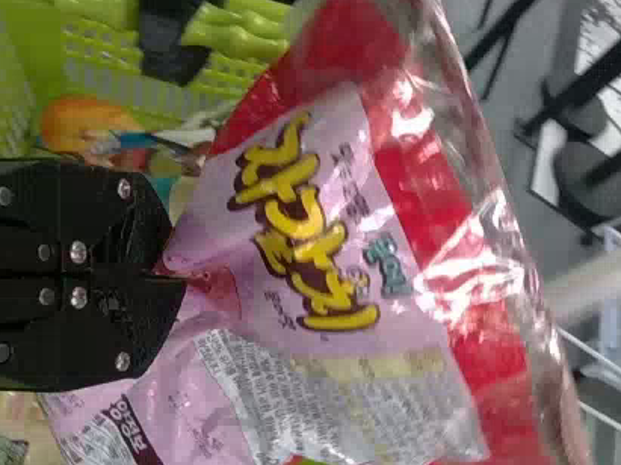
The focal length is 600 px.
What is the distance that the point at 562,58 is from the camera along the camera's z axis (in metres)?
2.35

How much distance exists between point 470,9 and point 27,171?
2286 millimetres

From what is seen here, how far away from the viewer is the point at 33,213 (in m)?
0.13

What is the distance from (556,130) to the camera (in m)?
2.10

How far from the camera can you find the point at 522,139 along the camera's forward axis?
78.78 inches

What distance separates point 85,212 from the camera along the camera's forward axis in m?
0.14

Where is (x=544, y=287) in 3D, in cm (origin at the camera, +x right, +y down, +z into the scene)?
(11.8, 2.8, 28.9)

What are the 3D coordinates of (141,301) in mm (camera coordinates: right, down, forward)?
(-44, 18, 161)

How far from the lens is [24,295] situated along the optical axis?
0.13 metres

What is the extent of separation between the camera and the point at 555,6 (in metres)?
2.51

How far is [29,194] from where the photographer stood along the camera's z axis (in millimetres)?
131

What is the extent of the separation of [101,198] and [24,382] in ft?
0.15

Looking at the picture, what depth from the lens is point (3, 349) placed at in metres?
0.12

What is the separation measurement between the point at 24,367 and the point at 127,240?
0.138 ft

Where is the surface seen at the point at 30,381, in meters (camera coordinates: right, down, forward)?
(-0.058, 0.031, 0.130)
